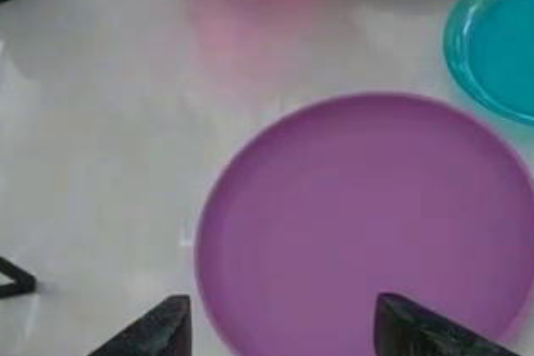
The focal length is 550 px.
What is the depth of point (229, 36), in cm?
45.8
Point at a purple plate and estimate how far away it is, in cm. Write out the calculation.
Position in the image: (373, 241)
Opposite edges: (213, 321), (519, 161)
Size in pixels = √((519 - 213)² + (321 - 161)²) = 345 px
True size ≈ 19.3 cm
Depth = focal length × true size / size in pixels = 550 × 19.3 / 345 = 30.8 cm
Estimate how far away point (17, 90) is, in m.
0.516
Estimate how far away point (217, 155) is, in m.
0.405
